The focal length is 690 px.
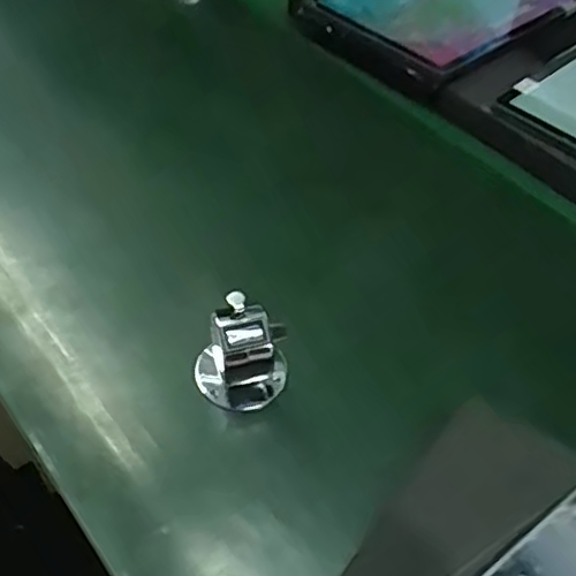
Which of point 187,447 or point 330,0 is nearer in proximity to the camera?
point 187,447

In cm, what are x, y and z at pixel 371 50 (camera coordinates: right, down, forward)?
(7.2, -20.8, 63.0)

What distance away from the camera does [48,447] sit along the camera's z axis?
381mm

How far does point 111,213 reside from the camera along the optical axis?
1.692ft

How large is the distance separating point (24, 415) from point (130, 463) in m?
0.071

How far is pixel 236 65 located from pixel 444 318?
0.320 metres

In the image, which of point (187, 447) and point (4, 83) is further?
point (4, 83)

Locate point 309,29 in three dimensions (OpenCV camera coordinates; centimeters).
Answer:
(1.9, -24.4, 67.6)

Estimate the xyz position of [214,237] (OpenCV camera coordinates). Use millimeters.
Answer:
(-53, -36, 500)

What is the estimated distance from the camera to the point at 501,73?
61.1cm

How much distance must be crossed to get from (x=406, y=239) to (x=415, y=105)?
0.163 m

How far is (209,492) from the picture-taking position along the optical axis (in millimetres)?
386

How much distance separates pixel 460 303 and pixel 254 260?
0.143 meters

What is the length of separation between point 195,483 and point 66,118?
1.181ft

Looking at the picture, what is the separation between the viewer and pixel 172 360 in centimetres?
42.7

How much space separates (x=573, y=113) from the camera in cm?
58.9

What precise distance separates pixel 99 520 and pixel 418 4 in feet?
1.810

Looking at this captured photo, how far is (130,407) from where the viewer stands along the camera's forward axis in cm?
40.2

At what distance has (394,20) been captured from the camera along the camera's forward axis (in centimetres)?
65.6

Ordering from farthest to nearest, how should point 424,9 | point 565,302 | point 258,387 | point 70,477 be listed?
1. point 424,9
2. point 565,302
3. point 258,387
4. point 70,477

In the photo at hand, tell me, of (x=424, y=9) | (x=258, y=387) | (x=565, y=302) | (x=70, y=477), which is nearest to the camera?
(x=70, y=477)

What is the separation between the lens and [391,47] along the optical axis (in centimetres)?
62.8

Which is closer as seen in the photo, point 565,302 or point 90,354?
point 90,354
